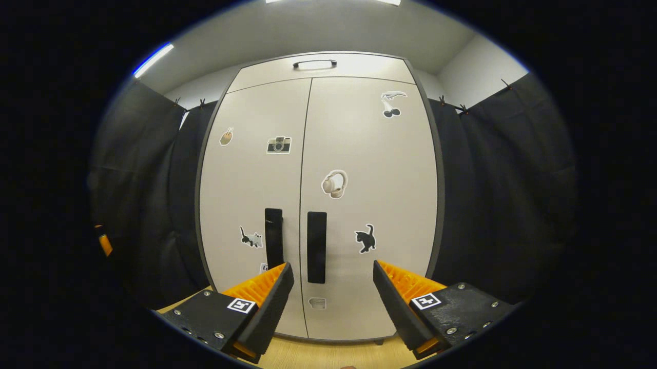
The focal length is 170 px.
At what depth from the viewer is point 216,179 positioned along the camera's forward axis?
291 millimetres

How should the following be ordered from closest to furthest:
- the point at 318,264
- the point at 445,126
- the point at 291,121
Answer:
the point at 318,264 < the point at 291,121 < the point at 445,126

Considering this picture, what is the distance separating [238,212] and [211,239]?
0.12m

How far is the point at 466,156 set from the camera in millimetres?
782

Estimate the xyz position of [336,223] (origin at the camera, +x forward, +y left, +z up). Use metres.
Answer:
(0.280, -0.013, -0.068)

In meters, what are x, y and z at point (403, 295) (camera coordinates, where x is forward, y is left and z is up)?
(0.082, -0.051, -0.083)

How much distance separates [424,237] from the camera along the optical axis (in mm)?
263

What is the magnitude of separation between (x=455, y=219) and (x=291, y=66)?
3.684 feet

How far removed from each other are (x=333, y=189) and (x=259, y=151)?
0.556 feet

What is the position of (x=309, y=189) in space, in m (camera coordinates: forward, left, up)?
(0.288, 0.035, -0.002)

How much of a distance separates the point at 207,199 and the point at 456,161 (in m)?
1.19

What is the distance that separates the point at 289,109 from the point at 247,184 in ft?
0.64

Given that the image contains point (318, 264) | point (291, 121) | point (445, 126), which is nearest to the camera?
point (318, 264)

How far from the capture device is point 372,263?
0.27 meters

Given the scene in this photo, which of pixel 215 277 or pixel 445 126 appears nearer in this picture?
pixel 215 277

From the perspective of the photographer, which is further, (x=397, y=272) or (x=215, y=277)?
(x=215, y=277)

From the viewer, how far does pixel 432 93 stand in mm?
1081

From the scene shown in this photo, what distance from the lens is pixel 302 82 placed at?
31.0cm

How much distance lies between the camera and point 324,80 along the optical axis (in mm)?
306

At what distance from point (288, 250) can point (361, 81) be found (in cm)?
44.1

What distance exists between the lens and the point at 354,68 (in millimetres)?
306

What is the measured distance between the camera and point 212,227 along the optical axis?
0.939 ft

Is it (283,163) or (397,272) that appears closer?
(397,272)
